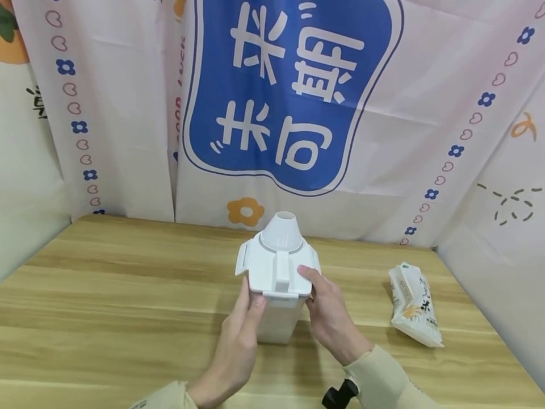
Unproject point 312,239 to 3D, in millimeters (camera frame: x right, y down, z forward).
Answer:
(118, 114, 806)

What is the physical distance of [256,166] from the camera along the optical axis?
26.08 inches

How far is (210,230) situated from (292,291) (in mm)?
410

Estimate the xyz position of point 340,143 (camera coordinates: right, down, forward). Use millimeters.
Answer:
(160, -160, 638)

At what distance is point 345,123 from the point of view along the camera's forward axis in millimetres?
614

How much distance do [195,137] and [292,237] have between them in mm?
341

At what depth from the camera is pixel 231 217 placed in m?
0.752

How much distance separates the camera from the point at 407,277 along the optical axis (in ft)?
1.902

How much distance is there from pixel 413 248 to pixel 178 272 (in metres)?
0.670

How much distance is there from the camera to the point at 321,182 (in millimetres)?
676

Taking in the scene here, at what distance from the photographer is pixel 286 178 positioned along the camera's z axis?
2.194ft

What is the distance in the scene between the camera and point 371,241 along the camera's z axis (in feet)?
2.695

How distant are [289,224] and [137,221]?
19.02 inches

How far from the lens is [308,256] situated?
469 millimetres

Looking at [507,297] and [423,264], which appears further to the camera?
[423,264]

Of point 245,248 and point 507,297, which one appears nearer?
point 245,248

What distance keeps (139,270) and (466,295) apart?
0.771 m

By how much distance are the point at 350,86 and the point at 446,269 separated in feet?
1.938

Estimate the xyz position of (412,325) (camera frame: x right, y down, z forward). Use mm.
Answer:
(258, 249, 495)

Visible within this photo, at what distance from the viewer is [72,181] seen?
2.233ft

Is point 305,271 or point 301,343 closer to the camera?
point 305,271

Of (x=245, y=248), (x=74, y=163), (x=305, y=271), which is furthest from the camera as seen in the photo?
(x=74, y=163)

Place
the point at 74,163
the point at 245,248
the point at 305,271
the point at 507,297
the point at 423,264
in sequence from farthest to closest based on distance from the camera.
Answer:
the point at 423,264 → the point at 74,163 → the point at 507,297 → the point at 245,248 → the point at 305,271
